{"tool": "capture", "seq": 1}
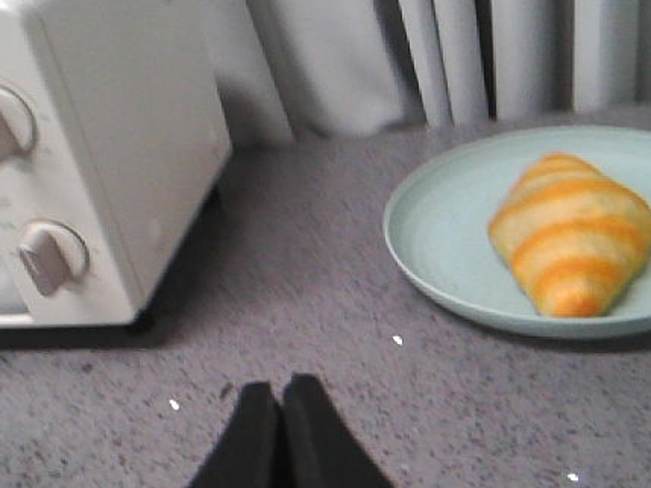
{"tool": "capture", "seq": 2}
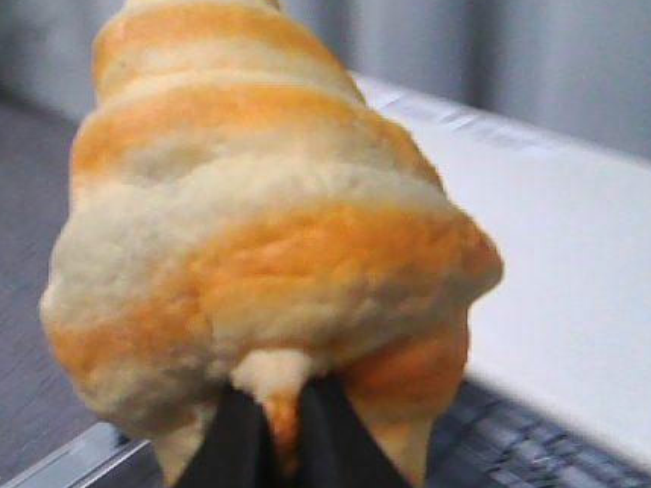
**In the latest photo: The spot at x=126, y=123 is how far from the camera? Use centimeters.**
12.5 cm

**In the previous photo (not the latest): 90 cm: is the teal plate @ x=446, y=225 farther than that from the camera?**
no

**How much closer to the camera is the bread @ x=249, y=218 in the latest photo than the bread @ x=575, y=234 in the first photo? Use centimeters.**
26.4 cm

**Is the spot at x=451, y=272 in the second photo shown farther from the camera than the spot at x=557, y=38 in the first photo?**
no

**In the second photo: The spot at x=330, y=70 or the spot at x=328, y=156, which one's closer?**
the spot at x=328, y=156

